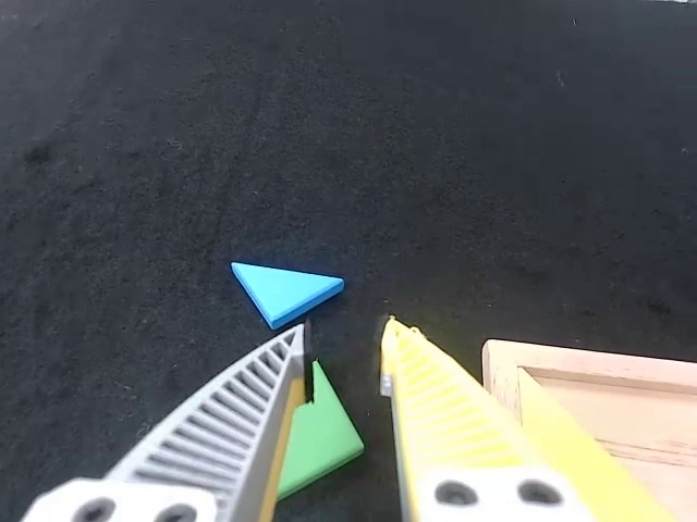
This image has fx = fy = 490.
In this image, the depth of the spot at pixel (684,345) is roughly 170 mm.
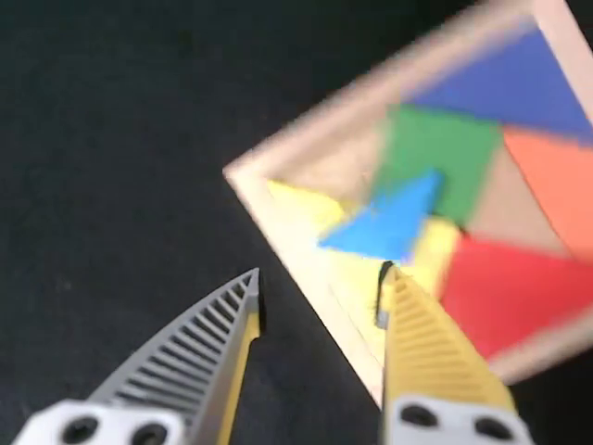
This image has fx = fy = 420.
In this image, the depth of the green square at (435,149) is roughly 142 mm.
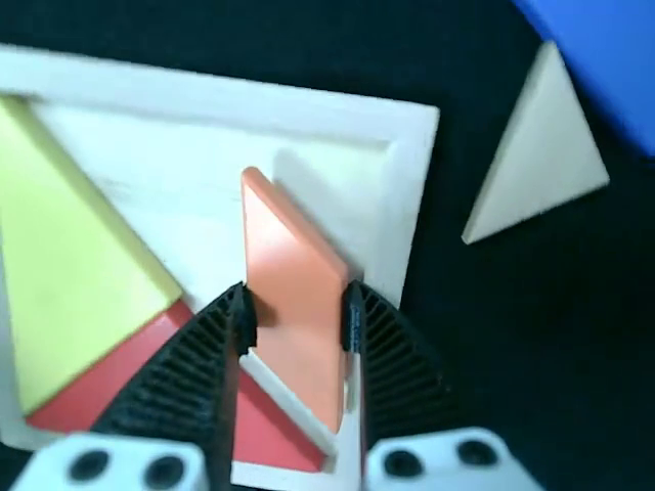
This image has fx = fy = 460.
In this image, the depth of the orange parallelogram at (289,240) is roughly 123 mm.
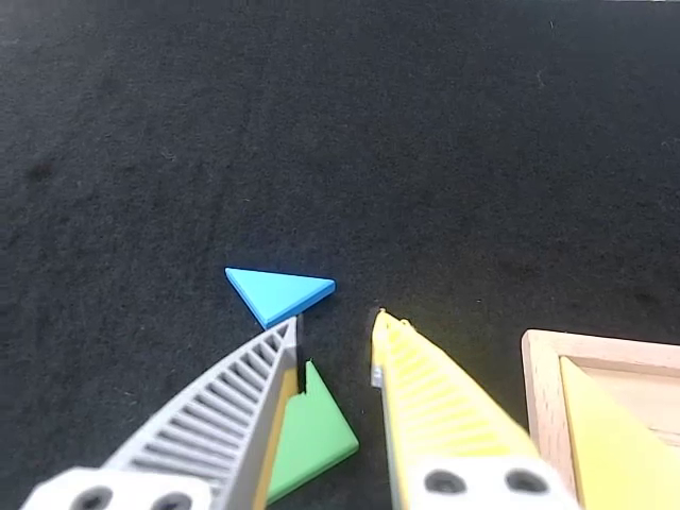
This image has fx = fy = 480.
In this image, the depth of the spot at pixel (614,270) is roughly 184 mm.
